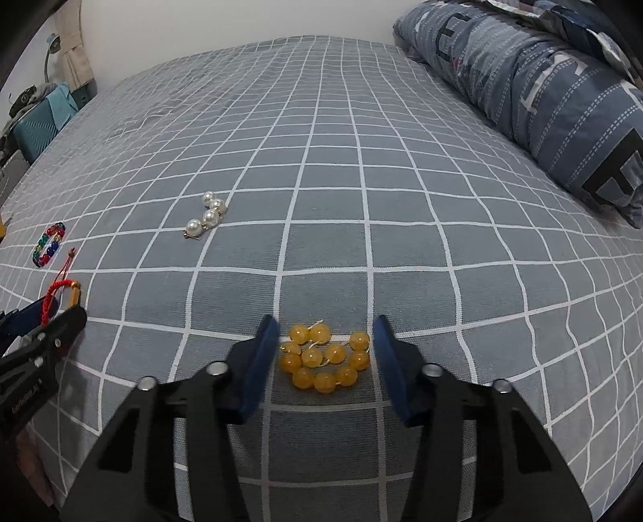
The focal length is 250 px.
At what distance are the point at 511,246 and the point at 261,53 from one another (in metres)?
0.843

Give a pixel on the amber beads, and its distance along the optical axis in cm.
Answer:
[325, 359], 10.2 cm

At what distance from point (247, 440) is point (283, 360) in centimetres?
4.1

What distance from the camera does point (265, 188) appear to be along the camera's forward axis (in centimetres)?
17.8

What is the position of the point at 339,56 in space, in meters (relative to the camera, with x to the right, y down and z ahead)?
(0.031, -0.582, 0.522)

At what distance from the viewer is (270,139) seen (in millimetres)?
238

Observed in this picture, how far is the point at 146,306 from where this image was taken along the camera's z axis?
0.113 m

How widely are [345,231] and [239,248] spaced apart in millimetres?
65

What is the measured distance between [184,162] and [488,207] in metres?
0.291

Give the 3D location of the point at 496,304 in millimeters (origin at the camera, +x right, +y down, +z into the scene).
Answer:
(96, 25, 117)

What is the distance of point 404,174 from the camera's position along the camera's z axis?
19.4 cm

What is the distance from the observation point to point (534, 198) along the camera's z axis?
18.8cm

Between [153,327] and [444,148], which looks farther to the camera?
[444,148]

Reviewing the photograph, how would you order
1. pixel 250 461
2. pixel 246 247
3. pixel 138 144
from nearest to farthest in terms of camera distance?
pixel 250 461
pixel 246 247
pixel 138 144

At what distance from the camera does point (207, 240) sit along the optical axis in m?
0.143

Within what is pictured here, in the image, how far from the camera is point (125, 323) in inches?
4.11

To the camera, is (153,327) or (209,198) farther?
(209,198)

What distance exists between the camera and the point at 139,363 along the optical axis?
0.093 meters
